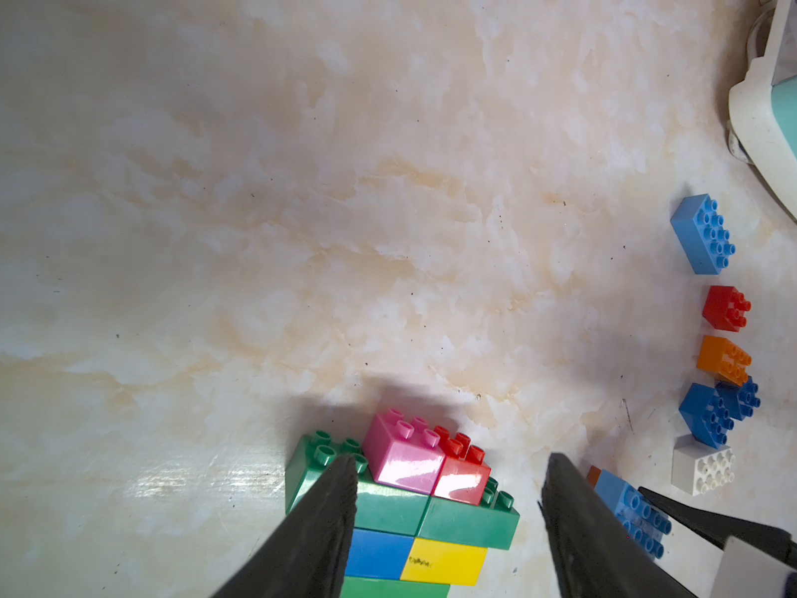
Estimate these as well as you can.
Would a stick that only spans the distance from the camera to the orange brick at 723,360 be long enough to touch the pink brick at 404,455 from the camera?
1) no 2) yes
2
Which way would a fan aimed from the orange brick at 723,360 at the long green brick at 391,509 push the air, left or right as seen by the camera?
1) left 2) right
1
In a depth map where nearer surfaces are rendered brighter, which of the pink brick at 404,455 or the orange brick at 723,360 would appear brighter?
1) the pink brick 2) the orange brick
1
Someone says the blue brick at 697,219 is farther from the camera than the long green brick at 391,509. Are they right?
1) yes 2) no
1
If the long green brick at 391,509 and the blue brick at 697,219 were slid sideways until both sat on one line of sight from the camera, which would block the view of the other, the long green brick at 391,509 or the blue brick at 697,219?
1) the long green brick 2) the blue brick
1
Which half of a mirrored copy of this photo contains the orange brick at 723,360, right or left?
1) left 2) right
1
